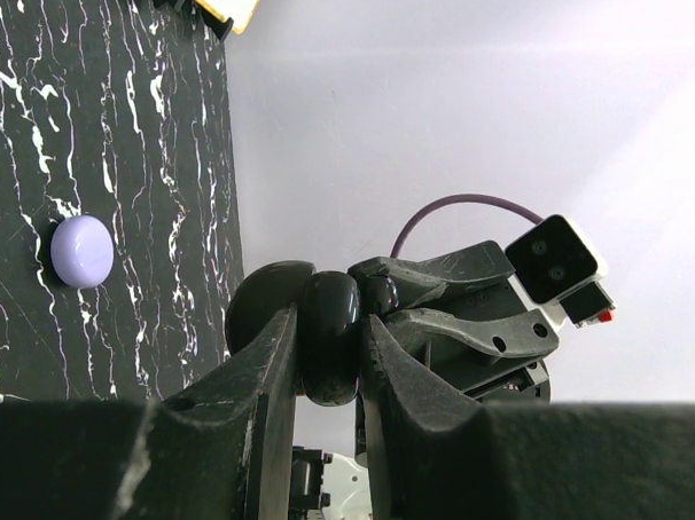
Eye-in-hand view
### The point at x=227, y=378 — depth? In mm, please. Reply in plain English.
From the viewpoint of this photo, the point at x=227, y=378 is 86mm away.

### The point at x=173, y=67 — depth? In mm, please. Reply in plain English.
From the viewpoint of this photo, the point at x=173, y=67 is 472mm away.

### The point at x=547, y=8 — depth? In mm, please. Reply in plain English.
From the viewpoint of this photo, the point at x=547, y=8 is 645mm away.

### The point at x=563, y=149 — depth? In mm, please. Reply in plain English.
From the viewpoint of this photo, the point at x=563, y=149 is 678mm away.

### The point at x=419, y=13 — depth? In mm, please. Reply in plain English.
From the viewpoint of this photo, the point at x=419, y=13 is 655mm away.

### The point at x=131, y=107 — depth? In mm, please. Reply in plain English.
From the viewpoint of this photo, the point at x=131, y=107 is 383mm away.

